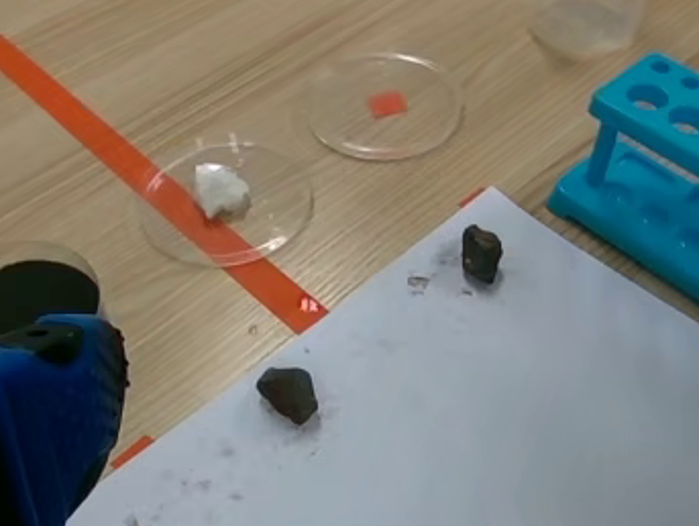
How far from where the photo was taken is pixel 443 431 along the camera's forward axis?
1.123 ft

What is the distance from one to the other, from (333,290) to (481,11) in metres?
0.249

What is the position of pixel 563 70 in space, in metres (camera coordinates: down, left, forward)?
(-0.116, -0.130, 0.502)

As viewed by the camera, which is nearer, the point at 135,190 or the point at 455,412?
the point at 455,412

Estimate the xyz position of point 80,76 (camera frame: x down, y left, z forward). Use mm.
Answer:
(-115, 167, 512)

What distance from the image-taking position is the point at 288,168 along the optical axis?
17.76 inches

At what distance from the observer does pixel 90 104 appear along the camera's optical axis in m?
0.494

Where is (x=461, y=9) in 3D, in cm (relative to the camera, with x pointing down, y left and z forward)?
(-16.5, -7.3, 54.5)

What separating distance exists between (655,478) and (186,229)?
0.257m

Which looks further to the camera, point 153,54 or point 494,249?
point 153,54

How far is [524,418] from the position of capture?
345mm

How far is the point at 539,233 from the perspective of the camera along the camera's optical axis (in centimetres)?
41.5

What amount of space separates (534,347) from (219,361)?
0.146 meters

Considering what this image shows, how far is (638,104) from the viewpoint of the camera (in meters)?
0.385

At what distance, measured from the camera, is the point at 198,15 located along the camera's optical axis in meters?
0.549

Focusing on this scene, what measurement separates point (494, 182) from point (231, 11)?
227 mm

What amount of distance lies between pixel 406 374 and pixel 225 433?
0.280ft

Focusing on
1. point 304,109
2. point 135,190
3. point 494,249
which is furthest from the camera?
point 304,109

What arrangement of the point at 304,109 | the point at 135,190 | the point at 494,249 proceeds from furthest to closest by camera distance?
1. the point at 304,109
2. the point at 135,190
3. the point at 494,249

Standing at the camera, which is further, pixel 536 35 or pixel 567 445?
pixel 536 35

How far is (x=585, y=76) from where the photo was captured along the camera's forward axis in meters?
0.497

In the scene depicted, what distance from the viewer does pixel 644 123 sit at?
363 millimetres

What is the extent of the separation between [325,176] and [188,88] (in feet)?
0.377
